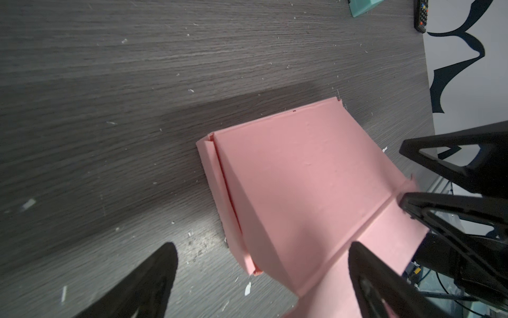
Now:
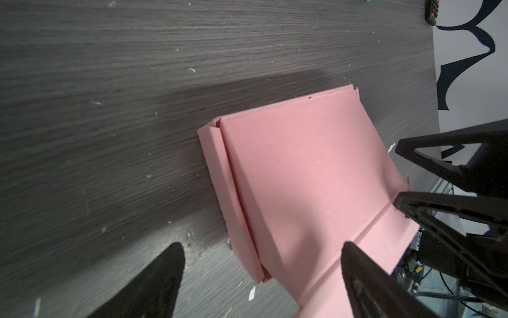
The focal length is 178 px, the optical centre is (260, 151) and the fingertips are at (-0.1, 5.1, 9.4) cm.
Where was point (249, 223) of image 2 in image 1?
[239, 223]
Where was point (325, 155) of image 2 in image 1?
[313, 157]
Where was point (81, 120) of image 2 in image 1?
[99, 138]
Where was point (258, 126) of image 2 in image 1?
[247, 137]
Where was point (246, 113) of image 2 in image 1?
[236, 128]
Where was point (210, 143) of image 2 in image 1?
[205, 154]
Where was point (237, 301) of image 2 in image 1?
[234, 295]
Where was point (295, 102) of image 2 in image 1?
[280, 116]
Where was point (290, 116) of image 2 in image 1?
[275, 128]
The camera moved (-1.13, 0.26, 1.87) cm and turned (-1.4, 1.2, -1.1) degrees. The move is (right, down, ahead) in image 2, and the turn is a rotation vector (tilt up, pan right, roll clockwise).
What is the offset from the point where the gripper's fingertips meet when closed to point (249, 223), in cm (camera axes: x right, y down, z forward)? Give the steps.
Same point in image 1: (239, 223)
Lens distortion: small
Corrected for the turn = (239, 223) rotated by (1.4, -1.2, 1.1) degrees = (234, 218)
Disparity in x = 234 - 249 = -15 px
Pixels from centre = 234 - 260 = -26 px
Depth = (focal length × move right - pixels from centre × move ahead) / disparity = (178 × (-1.13) - (-26) × 1.87) / (-15) = (-201.14 - (-48.62)) / (-15) = -152.52 / (-15) = 10.2 cm
Right of the camera ≈ -0.6 cm
Down from the camera ≈ 3.8 cm
Offset = (right, down, depth) - fingertips = (-0.6, 3.8, 10.2) - (-0.1, 5.1, 9.4) = (-0.5, -1.3, 0.8) cm
Would the fingertips close on that exact spot? maybe
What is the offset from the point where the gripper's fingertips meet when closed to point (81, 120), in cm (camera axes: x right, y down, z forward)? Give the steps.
Same point in image 1: (99, 138)
Lens distortion: small
Corrected for the turn = (99, 138) rotated by (1.4, -1.2, 1.1) degrees = (92, 130)
Disparity in x = 92 - 81 = 11 px
Pixels from centre = 92 - 260 = -168 px
Depth = (focal length × move right - pixels from centre × move ahead) / disparity = (178 × (-1.13) - (-168) × 1.87) / 11 = (-201.14 - (-314.16)) / 11 = 113.02 / 11 = 10.3 cm
Right of the camera = (x - centre x) × depth / focal length = (81 - 260) × 10.3 / 178 = -10.4 cm
Down from the camera = (y - centre y) × depth / focal length = (120 - 151) × 10.3 / 178 = -1.8 cm
Offset = (right, down, depth) - fingertips = (-10.4, -1.8, 10.3) - (-0.1, 5.1, 9.4) = (-10.3, -6.9, 0.9) cm
Would the fingertips close on that exact spot? no
